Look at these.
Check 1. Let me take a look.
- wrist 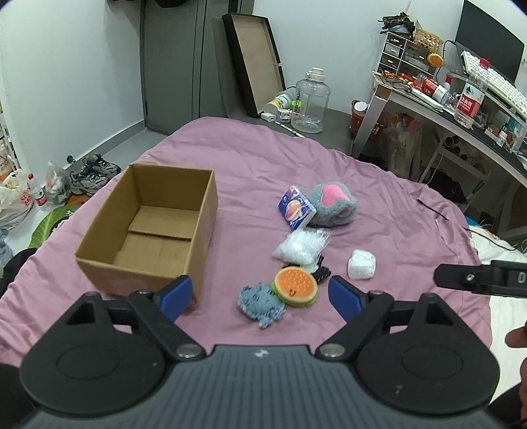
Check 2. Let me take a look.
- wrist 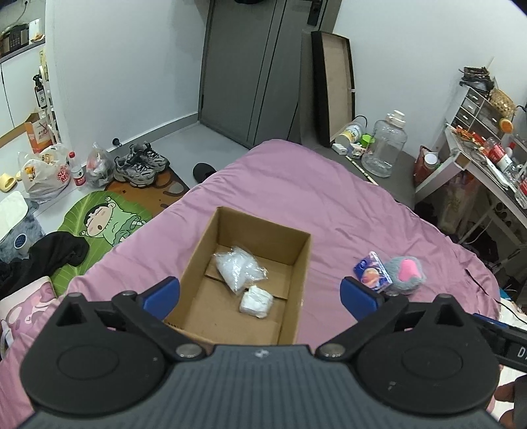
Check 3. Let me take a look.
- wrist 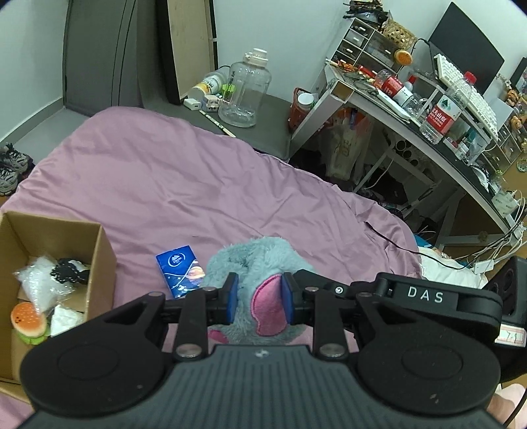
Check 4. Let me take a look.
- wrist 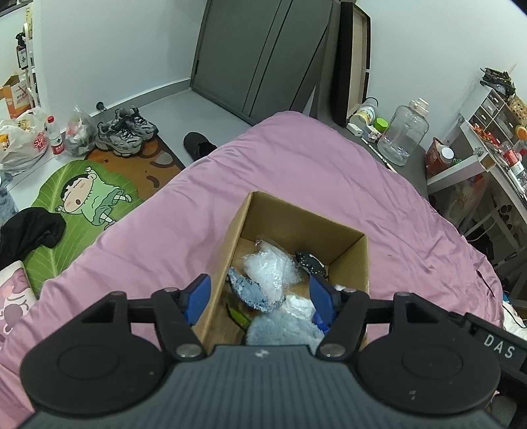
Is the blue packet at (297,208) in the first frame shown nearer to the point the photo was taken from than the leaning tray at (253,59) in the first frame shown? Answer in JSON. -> {"result": true}
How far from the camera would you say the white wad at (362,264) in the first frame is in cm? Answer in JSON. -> {"result_cm": 34.9}
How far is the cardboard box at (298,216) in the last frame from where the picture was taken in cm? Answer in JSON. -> {"result_cm": 28.7}
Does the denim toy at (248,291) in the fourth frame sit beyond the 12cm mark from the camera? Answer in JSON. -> {"result": true}
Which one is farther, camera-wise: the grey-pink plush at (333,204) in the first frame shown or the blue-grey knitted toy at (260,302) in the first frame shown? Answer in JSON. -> {"result": "grey-pink plush"}
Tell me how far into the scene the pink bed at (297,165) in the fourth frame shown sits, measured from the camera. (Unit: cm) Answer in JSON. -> {"result_cm": 45.8}
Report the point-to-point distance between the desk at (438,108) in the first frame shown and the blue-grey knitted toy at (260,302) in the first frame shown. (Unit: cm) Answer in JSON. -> {"result_cm": 64.4}
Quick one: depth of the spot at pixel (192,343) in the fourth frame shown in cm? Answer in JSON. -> {"result_cm": 6.2}
